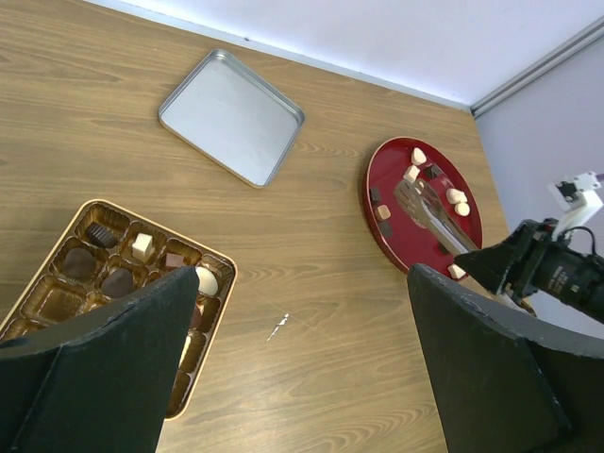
Would at least one of these be false in the camera view: 'the white sweet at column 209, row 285 is left of the gripper', 'the gripper is right of the white sweet'?
A: no B: yes
-> A
Would it be wrong to say the gripper is to the left of the white sweet in the wrist camera image?
A: no B: yes
-> B
